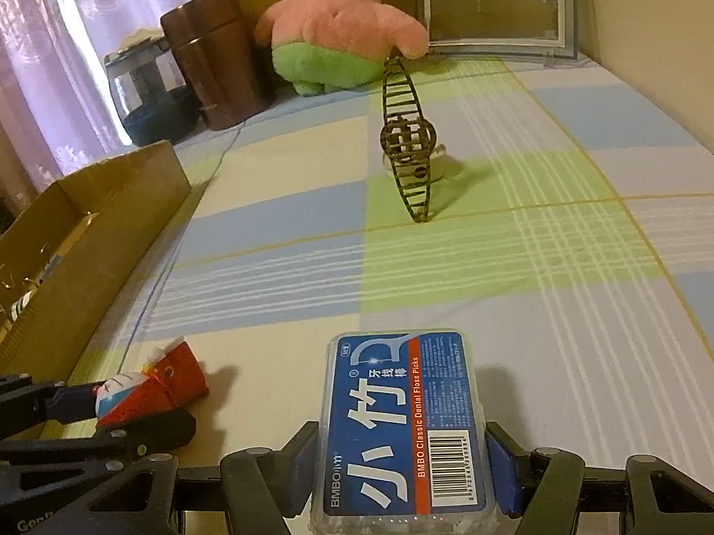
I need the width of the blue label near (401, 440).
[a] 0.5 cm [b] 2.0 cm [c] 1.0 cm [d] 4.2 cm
d
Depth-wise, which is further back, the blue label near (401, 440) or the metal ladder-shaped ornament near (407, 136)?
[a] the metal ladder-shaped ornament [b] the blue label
a
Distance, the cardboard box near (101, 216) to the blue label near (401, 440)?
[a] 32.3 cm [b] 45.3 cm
a
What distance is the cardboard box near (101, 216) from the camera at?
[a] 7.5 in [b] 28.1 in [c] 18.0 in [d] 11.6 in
d
